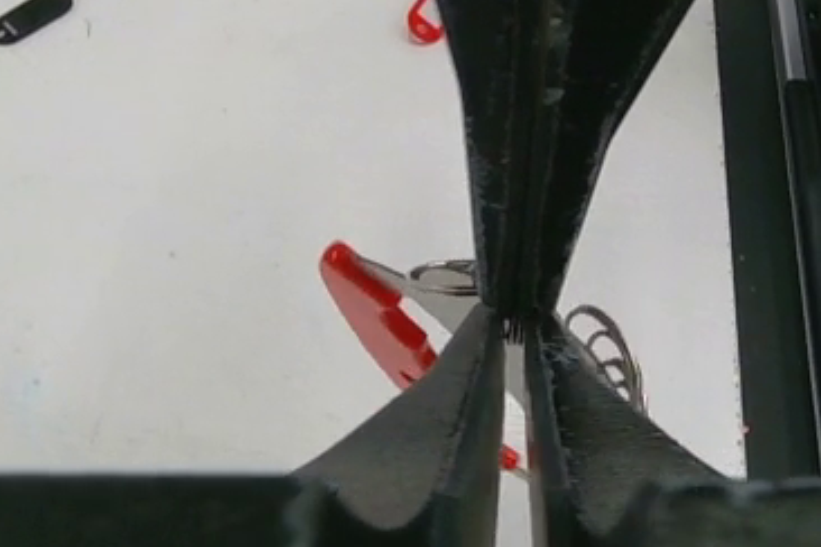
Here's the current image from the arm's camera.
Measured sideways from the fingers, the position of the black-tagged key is 10.2 inches left.
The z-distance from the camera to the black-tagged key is 19.0 inches.
